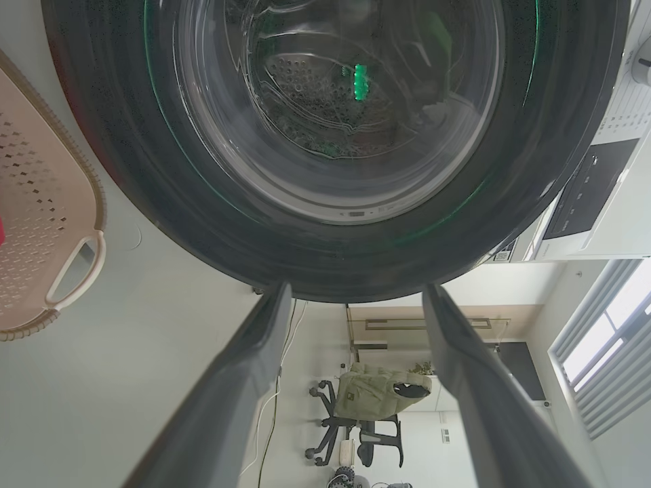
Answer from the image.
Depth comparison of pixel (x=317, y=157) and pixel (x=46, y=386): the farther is pixel (x=46, y=386).
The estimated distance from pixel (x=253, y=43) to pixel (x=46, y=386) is 52.1 centimeters.
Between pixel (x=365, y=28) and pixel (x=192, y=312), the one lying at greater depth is pixel (x=192, y=312).
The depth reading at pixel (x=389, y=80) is 35.2 centimeters.
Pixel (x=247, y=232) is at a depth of 36.8 centimeters.
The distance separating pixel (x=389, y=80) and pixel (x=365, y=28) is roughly 5.6 centimeters.
